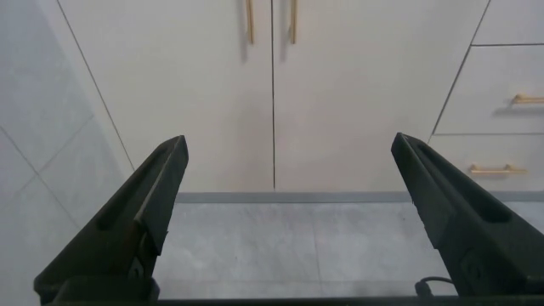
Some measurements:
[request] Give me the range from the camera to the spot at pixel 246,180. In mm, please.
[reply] It's roughly 817 mm from the lens.
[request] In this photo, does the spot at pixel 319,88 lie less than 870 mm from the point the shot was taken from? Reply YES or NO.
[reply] YES
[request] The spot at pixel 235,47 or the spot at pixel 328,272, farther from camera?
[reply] Farther: the spot at pixel 328,272
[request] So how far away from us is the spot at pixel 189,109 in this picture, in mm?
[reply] Somewhere near 667 mm.
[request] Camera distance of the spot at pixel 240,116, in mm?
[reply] Roughly 679 mm from the viewpoint.
